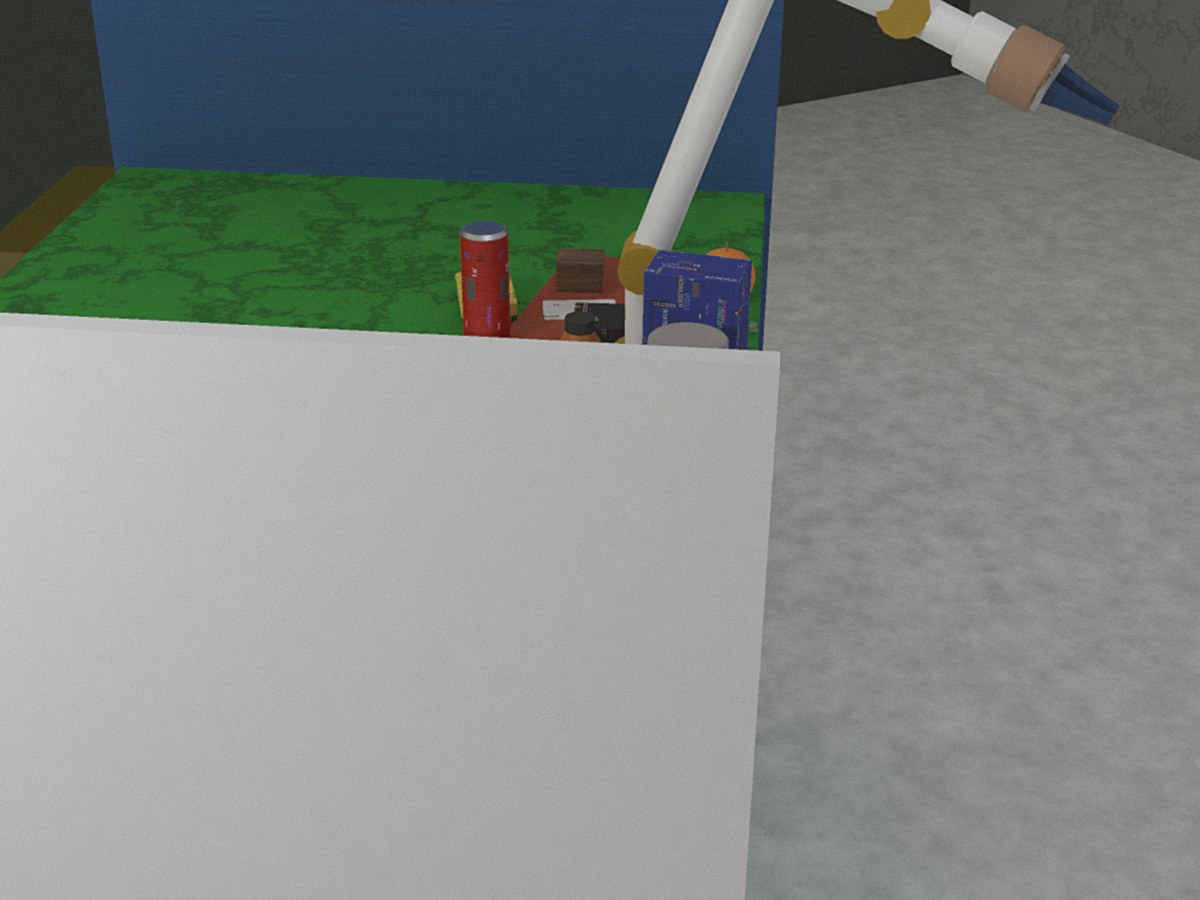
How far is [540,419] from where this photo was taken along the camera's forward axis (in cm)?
107.1

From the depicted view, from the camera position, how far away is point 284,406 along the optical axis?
3.566 feet

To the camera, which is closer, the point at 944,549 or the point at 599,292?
the point at 599,292

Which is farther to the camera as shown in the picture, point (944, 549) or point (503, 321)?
point (944, 549)

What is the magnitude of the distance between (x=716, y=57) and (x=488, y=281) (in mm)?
368

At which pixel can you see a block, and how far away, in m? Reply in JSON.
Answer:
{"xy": [580, 270], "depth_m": 1.951}

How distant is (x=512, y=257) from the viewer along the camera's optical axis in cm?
206.4

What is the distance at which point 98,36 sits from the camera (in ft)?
7.439

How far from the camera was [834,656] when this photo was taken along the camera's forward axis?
283.9cm

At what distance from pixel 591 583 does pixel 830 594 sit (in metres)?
1.935

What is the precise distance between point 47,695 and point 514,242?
1.036 metres

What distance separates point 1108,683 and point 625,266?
4.918 ft

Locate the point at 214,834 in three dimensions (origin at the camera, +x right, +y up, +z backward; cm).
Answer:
(-30.2, -30.2, -128.0)

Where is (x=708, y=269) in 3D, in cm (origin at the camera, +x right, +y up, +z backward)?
(10.7, 17.8, -160.8)

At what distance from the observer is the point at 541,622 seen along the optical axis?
115.0 cm

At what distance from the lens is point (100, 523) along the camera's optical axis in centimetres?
114.8

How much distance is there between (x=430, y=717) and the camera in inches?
47.28

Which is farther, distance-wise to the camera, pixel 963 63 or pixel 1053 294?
pixel 1053 294
